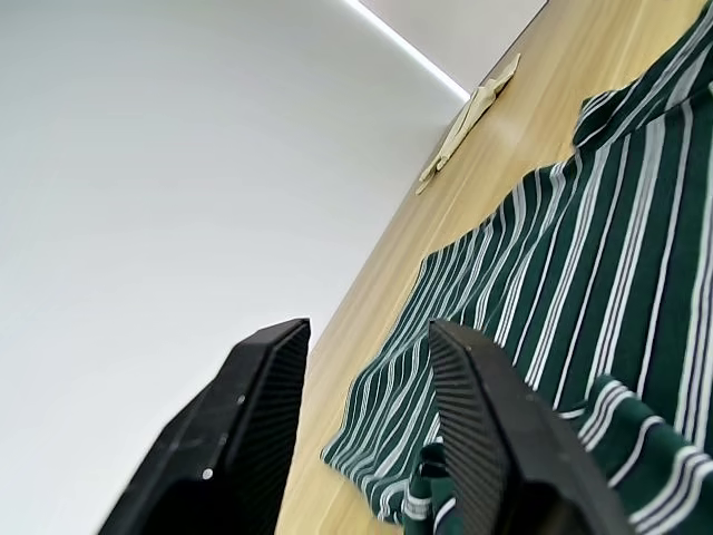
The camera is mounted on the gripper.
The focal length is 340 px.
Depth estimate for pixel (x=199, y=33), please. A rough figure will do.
80 centimeters.

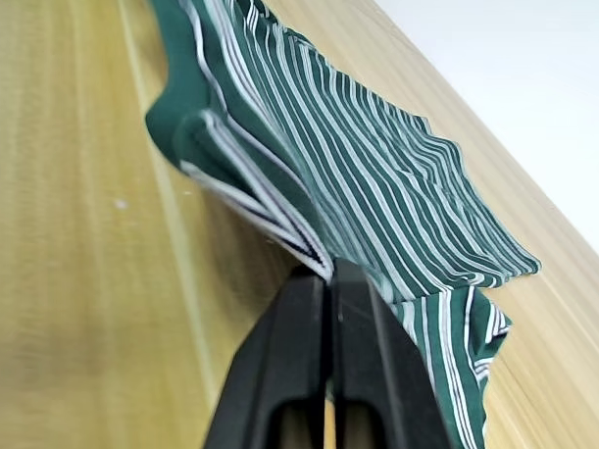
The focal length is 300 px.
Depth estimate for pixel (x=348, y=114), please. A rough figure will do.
30 centimeters.

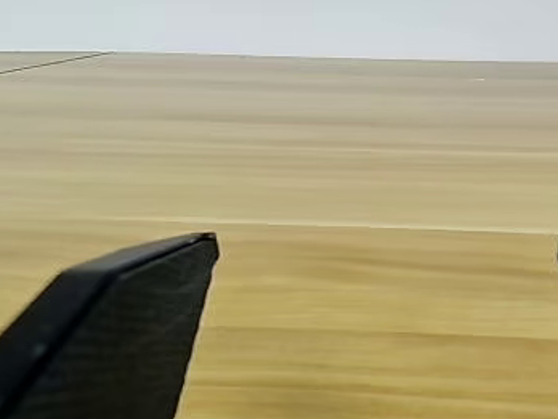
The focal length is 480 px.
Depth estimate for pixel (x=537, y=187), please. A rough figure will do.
27 centimeters.

